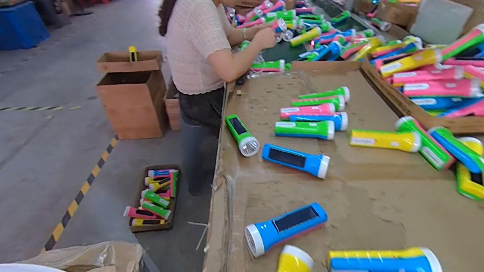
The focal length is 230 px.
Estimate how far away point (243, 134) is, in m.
0.652
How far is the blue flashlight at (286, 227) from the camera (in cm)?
45.7
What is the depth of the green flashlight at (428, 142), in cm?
62.4
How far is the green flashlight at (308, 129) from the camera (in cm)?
68.4
